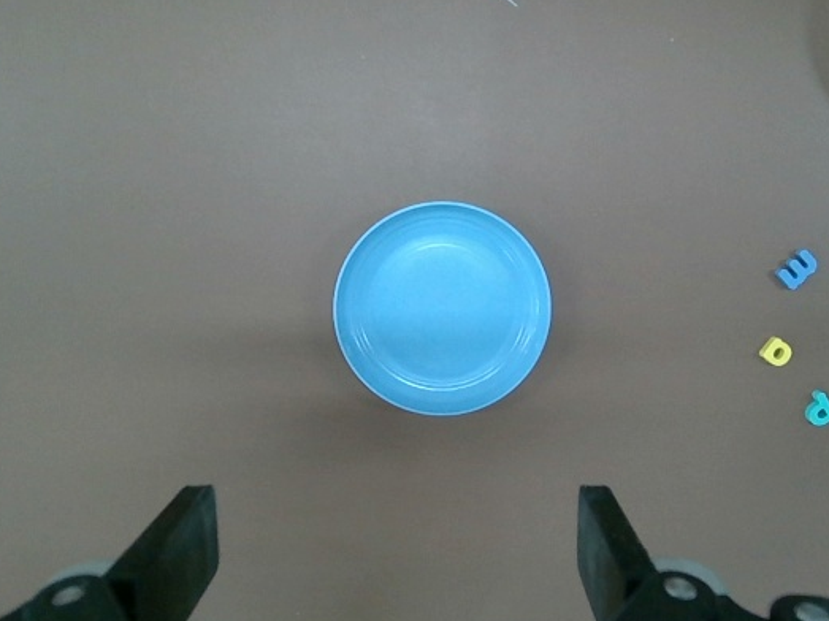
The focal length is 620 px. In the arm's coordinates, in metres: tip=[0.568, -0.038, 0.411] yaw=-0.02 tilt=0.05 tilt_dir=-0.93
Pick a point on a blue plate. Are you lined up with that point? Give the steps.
Blue plate: pixel (441, 292)
Spot straight below the gripper: (413, 277)
Error right in the image ≈ 0.025 m
Error up in the image ≈ -0.014 m
Image right, in the arm's axes = (cos(yaw), sin(yaw)) = (cos(-0.02), sin(-0.02)) = (1.000, -0.020)
Image up, in the arm's axes = (-sin(yaw), cos(yaw)) = (0.020, 1.000)
Move = error right × image right + error up × image up = 0.025 × (1.000, -0.020) + (-0.014) × (0.020, 1.000) = (0.025, -0.015) m
Target = tip + move = (0.568, -0.038) + (0.025, -0.015) = (0.593, -0.053) m
Distance to move = √(0.025² + (-0.015)²) = 0.029 m
Lined up (within 0.02 m)? 0.029 ≥ 0.02, so no
